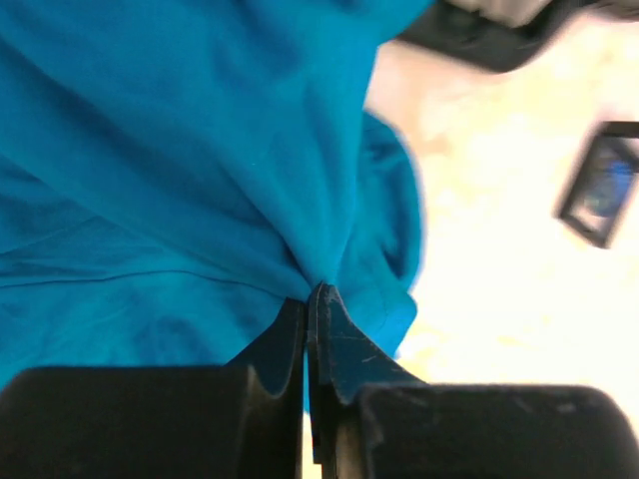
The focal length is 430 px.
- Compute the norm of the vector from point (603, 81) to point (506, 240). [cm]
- about 14.4cm
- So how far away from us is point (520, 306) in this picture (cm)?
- about 33.3cm
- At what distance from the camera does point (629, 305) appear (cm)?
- about 41.1cm
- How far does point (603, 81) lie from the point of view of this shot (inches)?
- about 12.7in
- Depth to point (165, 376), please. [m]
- about 0.033m
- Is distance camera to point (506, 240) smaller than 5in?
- nope
